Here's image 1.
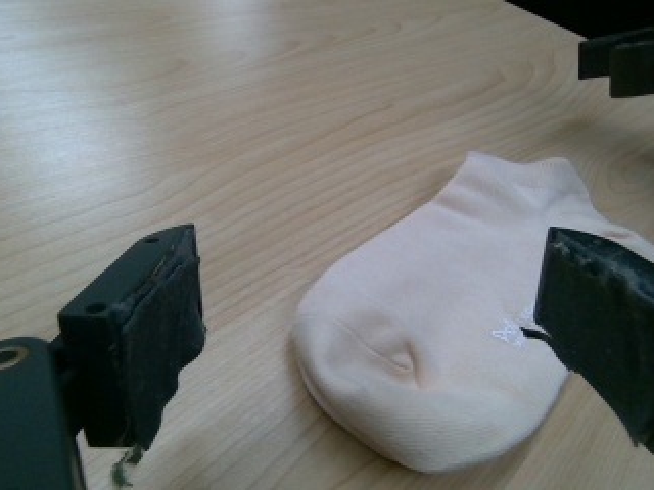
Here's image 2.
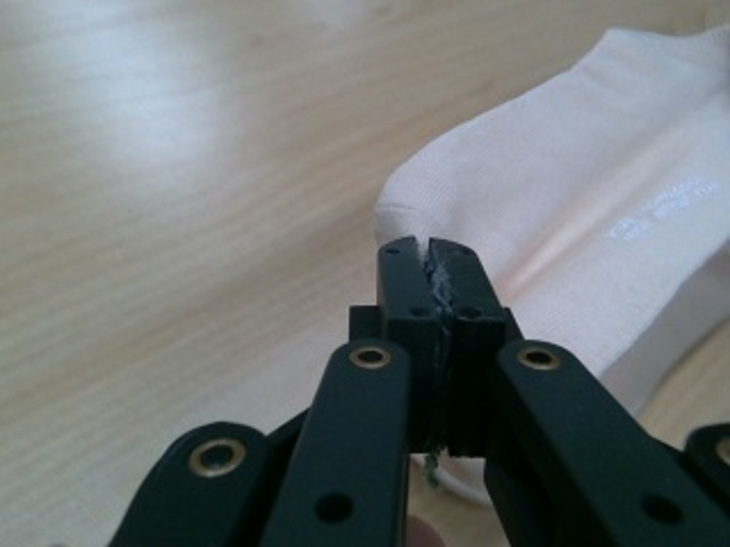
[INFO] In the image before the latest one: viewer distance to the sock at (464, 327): 15.7 centimeters
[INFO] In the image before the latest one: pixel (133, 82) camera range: 24.0 centimeters
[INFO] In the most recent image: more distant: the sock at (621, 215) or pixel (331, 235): pixel (331, 235)
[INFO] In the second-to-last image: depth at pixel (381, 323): 14.7 centimeters
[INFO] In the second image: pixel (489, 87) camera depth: 26.8 centimeters
